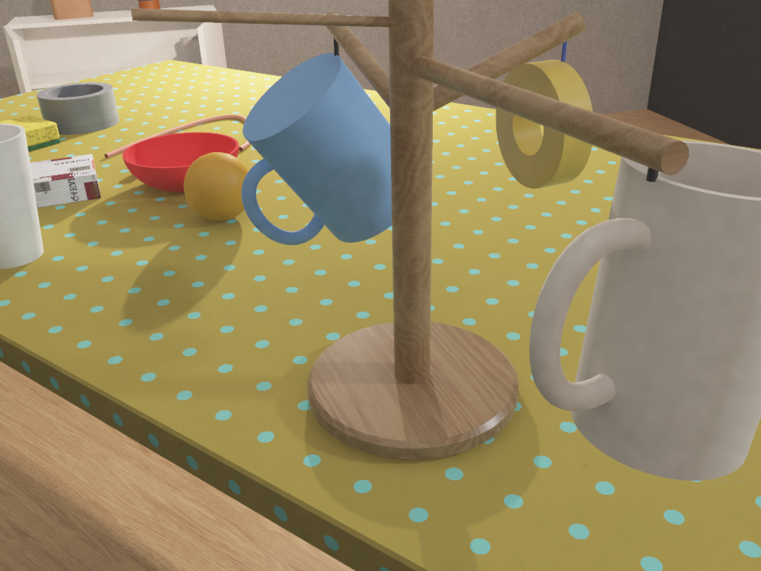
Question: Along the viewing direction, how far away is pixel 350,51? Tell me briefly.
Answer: I'd say 0.433 metres.

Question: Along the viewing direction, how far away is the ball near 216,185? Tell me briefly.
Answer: I'd say 0.677 metres.

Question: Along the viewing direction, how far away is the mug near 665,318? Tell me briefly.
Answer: I'd say 0.232 metres.

